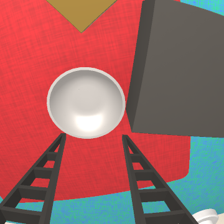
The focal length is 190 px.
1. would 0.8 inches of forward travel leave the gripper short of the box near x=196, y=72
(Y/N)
Y.
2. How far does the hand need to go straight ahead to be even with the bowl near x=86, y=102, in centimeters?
Roughly 8.6 centimeters.
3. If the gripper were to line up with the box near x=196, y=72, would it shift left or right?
Right.
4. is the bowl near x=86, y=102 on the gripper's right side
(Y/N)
N.
